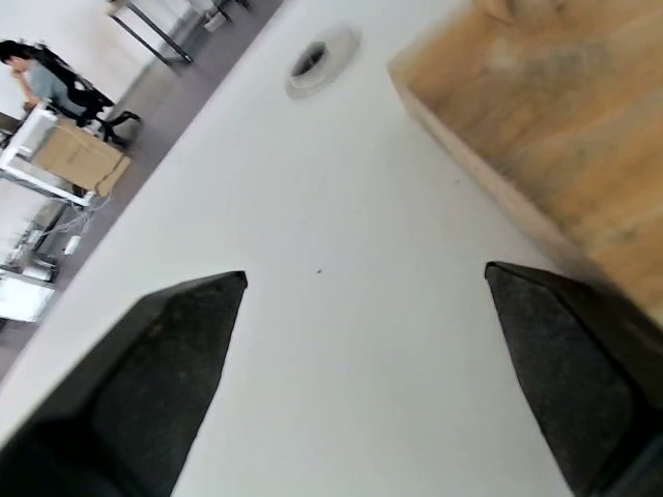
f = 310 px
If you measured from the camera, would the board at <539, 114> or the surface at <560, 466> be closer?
the surface at <560, 466>
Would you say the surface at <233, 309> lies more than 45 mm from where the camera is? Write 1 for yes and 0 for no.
1
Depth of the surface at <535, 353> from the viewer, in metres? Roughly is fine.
0.07 m
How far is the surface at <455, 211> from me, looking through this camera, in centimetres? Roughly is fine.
12 cm
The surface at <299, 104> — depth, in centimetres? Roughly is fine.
23 cm
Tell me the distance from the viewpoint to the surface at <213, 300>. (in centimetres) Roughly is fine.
8 cm
